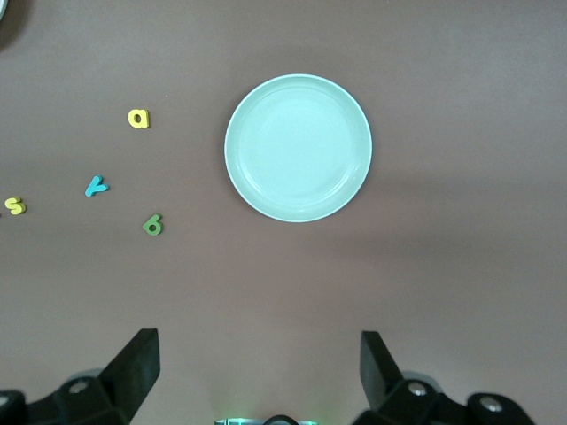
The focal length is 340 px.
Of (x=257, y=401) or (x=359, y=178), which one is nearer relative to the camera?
(x=359, y=178)

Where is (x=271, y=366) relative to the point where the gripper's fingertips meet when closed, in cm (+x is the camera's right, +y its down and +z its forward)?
(-1.4, 21.0, 44.1)

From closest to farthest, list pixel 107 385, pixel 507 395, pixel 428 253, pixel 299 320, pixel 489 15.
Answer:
pixel 107 385 < pixel 489 15 < pixel 428 253 < pixel 299 320 < pixel 507 395

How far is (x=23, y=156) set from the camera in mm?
486

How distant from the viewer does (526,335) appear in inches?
22.89

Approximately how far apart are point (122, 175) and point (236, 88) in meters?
0.207

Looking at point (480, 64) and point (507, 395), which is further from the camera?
point (507, 395)

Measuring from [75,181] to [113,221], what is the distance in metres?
0.078

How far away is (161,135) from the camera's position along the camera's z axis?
478mm

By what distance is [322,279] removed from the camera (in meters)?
0.548

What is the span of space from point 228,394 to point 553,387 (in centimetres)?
58.9

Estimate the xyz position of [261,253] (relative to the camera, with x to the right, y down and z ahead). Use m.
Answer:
(-0.037, 0.062, 0.535)

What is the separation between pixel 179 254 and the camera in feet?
1.757

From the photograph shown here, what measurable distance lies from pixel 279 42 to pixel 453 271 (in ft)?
1.411

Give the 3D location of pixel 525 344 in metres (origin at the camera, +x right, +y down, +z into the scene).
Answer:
(0.415, 0.227, 0.587)

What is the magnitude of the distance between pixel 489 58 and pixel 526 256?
306 millimetres

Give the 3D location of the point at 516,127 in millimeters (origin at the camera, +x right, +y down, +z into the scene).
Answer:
(323, -122, 476)

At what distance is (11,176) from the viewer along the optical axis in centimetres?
49.6

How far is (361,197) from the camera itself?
1.659ft

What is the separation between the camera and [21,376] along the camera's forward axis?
1.994 ft

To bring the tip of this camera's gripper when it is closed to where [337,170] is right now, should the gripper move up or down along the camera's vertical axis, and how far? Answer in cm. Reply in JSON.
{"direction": "up", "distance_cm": 12.2}

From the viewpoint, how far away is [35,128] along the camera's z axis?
475 mm

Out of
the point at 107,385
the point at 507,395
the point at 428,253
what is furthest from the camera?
the point at 507,395

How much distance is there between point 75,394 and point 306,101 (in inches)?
16.55

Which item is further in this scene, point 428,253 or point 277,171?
point 428,253

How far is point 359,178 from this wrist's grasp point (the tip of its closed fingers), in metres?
0.349

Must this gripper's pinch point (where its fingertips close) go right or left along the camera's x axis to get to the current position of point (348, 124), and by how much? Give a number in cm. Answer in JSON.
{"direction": "right", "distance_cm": 9.5}
